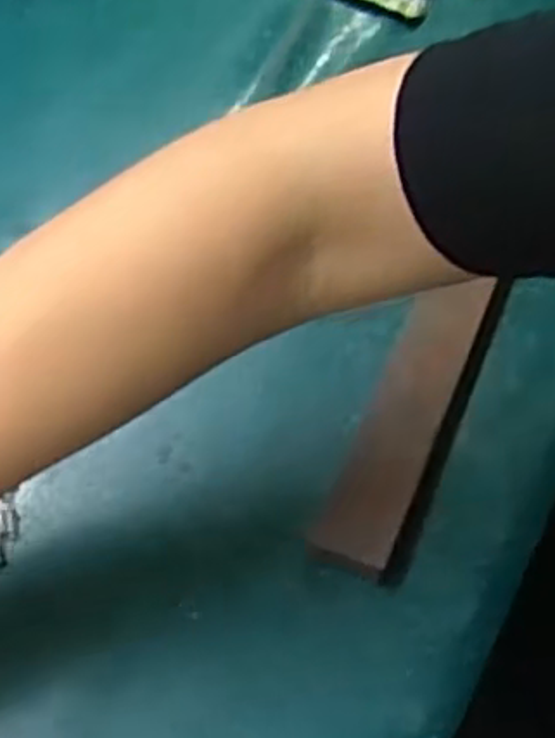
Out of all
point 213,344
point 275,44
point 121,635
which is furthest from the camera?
point 275,44

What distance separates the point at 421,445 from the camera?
1.394 ft

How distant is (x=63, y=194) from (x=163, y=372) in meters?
0.220

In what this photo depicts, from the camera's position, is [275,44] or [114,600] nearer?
[114,600]

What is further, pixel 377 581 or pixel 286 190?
pixel 377 581

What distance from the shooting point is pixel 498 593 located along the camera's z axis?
0.410 meters

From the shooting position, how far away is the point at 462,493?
42.4cm

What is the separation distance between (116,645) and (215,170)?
0.190m

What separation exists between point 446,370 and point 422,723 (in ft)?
0.442

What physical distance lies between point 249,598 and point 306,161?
18.4 cm

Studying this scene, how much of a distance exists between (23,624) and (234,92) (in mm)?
289

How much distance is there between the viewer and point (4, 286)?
0.295 m

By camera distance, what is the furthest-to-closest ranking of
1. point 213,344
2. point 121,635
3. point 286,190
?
point 121,635
point 213,344
point 286,190

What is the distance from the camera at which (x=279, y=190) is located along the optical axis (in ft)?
0.957

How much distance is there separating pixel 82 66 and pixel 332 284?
28.4 cm

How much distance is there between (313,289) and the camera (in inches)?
12.46

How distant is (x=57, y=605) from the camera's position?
0.400 metres

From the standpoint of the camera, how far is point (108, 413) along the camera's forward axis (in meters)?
0.321

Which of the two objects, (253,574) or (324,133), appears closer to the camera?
(324,133)

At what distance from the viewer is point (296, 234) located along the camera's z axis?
0.975 ft

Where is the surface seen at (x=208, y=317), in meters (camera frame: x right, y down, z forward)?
(-0.020, -0.015, 0.311)

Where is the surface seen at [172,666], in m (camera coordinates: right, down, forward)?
(-0.039, 0.109, 0.388)

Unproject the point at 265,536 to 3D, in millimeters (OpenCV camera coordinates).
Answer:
(-5, 67, 425)
